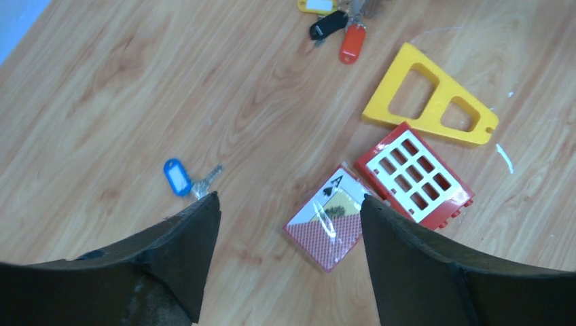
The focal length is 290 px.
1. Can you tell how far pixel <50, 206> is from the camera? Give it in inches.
13.7 inches.
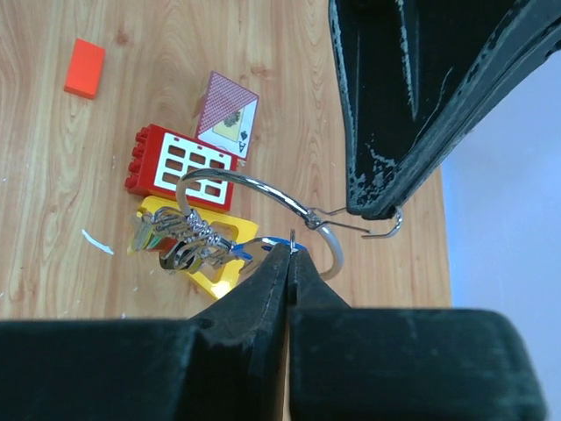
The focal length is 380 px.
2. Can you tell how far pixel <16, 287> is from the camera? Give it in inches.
12.3 inches.
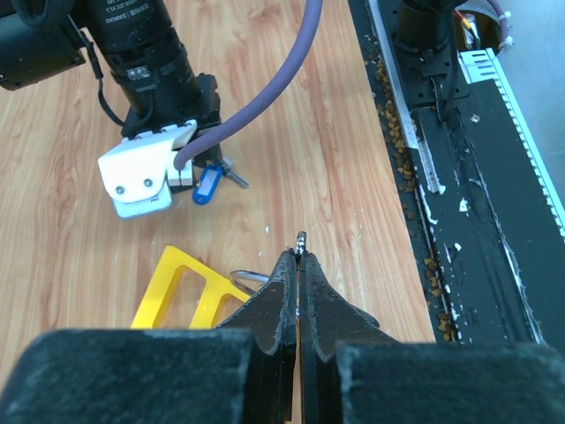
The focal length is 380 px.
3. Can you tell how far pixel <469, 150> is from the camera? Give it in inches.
15.4 inches.
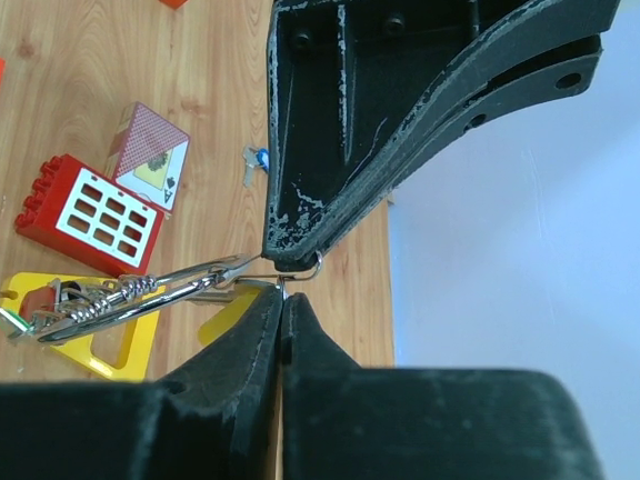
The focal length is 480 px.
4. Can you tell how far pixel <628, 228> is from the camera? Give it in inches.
24.8 inches.
